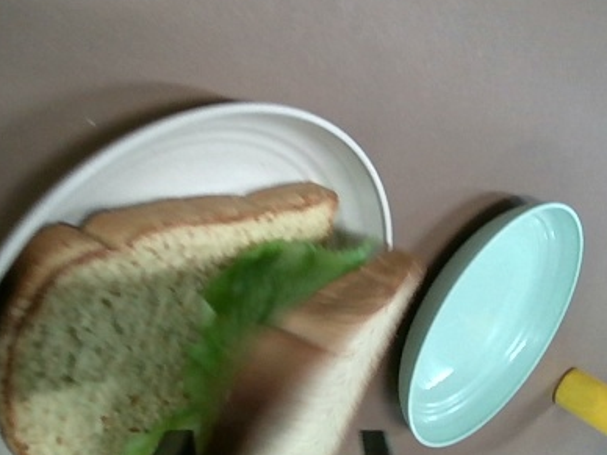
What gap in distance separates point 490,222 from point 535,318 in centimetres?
15.4

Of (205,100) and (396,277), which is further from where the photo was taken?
(205,100)

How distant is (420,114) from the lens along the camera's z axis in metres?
0.317

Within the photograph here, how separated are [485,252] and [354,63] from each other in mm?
190

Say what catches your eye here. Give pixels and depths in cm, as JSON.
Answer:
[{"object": "beige plate", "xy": [199, 155], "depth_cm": 22.9}, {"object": "top slice", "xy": [308, 382], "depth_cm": 14.9}, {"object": "mint green plate", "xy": [488, 321], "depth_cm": 46.4}]

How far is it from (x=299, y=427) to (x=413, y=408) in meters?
0.294

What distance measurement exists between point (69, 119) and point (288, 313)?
0.103 m

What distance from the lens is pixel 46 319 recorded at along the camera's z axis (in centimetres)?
19.6

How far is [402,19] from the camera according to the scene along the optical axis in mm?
281

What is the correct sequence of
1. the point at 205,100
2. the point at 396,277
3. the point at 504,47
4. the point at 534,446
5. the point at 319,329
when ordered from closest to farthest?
1. the point at 319,329
2. the point at 396,277
3. the point at 205,100
4. the point at 504,47
5. the point at 534,446

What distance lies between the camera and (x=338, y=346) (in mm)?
152

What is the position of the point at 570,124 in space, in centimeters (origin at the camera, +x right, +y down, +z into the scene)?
(19.0, -7.3, 42.8)

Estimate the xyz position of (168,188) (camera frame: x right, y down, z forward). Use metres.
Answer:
(-0.051, -0.015, 0.228)

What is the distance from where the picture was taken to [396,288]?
177 millimetres

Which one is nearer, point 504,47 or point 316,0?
point 316,0

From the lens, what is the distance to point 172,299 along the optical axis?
22.7 centimetres

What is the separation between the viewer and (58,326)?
20.0 cm

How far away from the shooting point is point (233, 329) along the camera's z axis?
21.5cm
